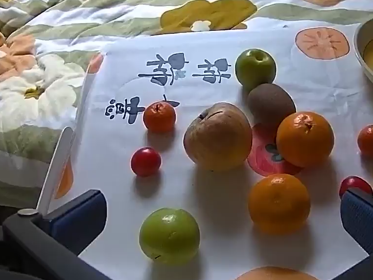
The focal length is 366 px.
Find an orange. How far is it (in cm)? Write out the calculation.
Position in the image: (279, 204)
Endpoints: (247, 204), (310, 204)
Size in the image = 310 - 247 = 63 px
Physical size ≈ 5.8 cm
Distance = focal length * physical size / size in the image = 366 * 5.8 / 63 = 33.7 cm
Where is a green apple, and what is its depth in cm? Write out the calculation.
Position in the image: (169, 236)
Endpoints: (138, 234), (200, 238)
Size in the image = sqrt((200 - 138)^2 + (238 - 234)^2) = 62 px
Physical size ≈ 5.5 cm
Distance = focal length * physical size / size in the image = 366 * 5.5 / 62 = 32.5 cm
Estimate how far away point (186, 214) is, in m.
0.326
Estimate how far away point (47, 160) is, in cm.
69.0
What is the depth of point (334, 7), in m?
0.929
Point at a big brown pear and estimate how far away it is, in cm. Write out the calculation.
Position in the image: (218, 137)
Endpoints: (193, 160), (248, 120)
Size in the image = sqrt((248 - 193)^2 + (160 - 120)^2) = 68 px
Physical size ≈ 6.8 cm
Distance = focal length * physical size / size in the image = 366 * 6.8 / 68 = 36.6 cm
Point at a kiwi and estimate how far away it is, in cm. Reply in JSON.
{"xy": [271, 104], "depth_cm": 41.8}
